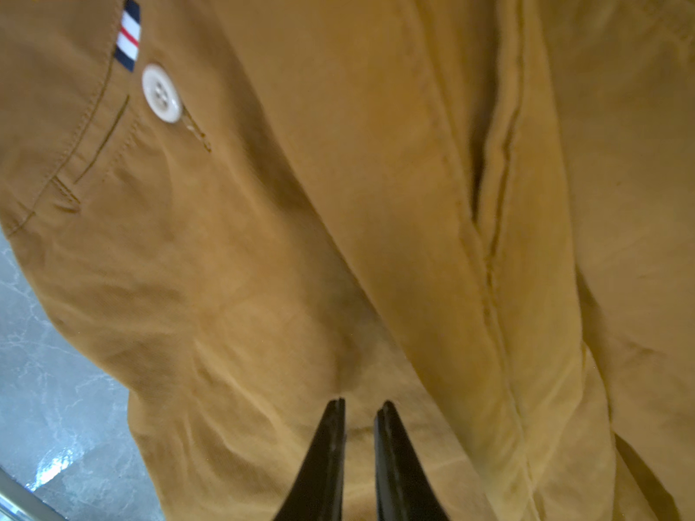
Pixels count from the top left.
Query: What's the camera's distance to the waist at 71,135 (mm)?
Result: It's roughly 110 millimetres from the lens.
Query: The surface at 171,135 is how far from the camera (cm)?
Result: About 9.9 centimetres.
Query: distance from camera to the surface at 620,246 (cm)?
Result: Its depth is about 10.7 centimetres.
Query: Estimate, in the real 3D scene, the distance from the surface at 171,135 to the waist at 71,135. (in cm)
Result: I get 4.4 centimetres.
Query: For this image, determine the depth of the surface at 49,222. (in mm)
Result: Its depth is about 122 millimetres.
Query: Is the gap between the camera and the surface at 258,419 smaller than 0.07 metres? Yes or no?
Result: No.
